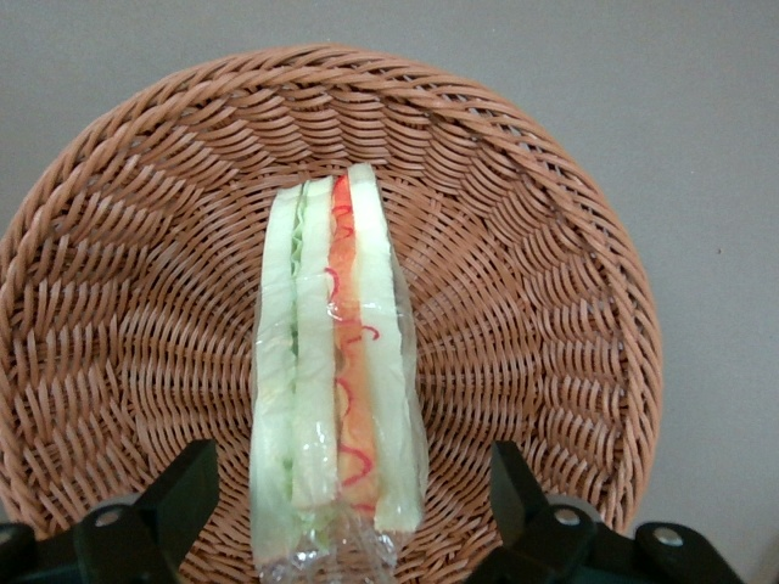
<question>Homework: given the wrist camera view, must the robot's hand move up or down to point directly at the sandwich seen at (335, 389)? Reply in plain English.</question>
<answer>Up.</answer>
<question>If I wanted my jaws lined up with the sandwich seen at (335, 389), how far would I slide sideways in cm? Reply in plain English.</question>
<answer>Best guess: 0.5 centimeters left.</answer>
